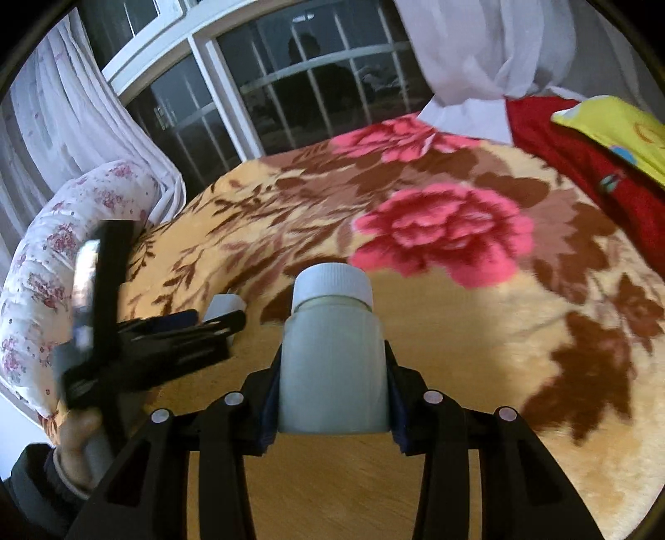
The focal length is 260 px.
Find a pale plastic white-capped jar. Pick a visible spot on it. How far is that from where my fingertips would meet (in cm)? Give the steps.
Where the fingertips would meet: at (336, 358), depth: about 12.9 cm
Pale plastic white-capped jar: at (332, 353), depth: about 8.9 cm
Ahead = object depth - fingertip depth = 8.9 - 12.9 = -4.0 cm
Right of the fingertips: about -0.2 cm
Down from the fingertips: about -1.3 cm
Straight-line distance = sqrt(ahead^2 + right^2 + down^2) = sqrt((-4.0)^2 + (-0.2)^2 + (-1.3)^2) = 4.2 cm
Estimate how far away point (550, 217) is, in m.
0.209
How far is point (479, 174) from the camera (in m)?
0.293
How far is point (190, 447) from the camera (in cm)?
6.0
